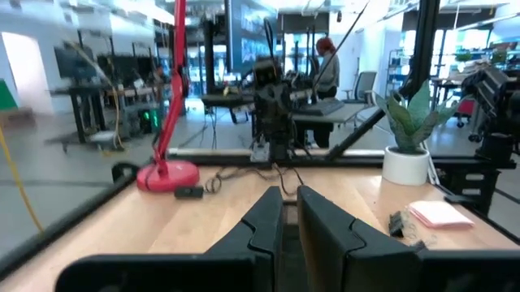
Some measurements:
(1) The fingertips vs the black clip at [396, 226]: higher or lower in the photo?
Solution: higher
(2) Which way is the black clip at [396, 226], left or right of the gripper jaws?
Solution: right
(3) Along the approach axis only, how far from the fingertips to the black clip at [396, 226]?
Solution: approx. 10.6in
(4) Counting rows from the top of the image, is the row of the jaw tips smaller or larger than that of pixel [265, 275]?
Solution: smaller
